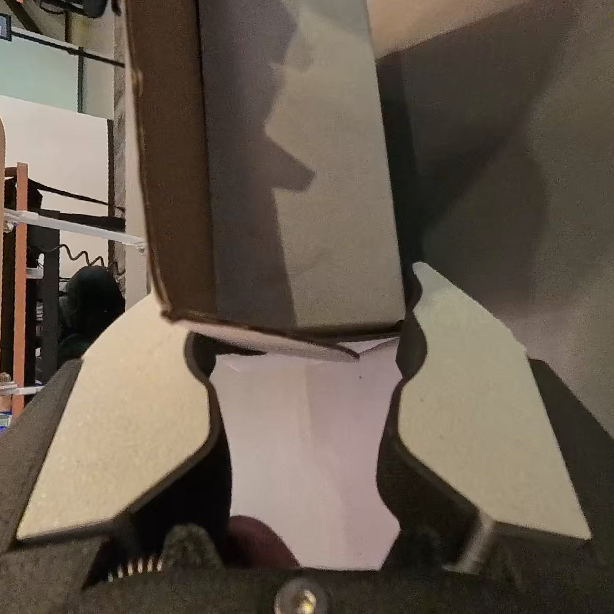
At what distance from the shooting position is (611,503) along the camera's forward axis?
0.209 feet

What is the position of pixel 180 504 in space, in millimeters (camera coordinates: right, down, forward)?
(-20, 31, 68)

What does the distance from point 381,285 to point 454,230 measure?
75mm

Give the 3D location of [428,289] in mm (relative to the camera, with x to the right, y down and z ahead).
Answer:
(31, -4, 111)

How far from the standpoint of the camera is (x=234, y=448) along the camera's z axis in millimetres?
325

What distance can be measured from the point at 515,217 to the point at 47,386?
0.139m

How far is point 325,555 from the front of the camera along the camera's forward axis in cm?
22.9

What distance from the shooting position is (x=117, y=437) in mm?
73

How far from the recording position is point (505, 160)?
145mm

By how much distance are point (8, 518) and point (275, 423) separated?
0.218 m

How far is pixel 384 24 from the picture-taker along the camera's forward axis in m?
0.194

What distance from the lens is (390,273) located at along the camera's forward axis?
102 mm

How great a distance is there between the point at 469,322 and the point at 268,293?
0.153 ft

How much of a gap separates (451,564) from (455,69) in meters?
0.162

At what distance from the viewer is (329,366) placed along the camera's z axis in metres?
0.227

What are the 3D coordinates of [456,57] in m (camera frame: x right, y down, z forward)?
(0.056, -0.093, 0.162)

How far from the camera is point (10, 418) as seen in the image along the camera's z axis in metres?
1.508
